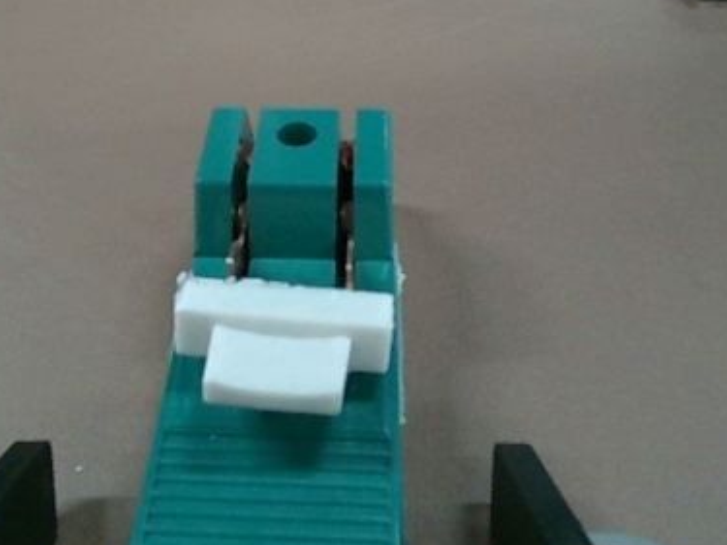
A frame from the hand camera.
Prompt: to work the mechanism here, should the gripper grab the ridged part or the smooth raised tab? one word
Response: tab

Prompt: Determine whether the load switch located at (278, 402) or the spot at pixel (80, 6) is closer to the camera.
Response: The load switch located at (278, 402)

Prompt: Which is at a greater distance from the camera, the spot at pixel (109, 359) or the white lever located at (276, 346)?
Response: The spot at pixel (109, 359)

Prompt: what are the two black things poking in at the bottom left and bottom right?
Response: they look like the gripper's fingers.

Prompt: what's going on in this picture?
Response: a green plastic device with a white handle piece sits on a plain brownish surface, with the dark tips of a gripper on either side.

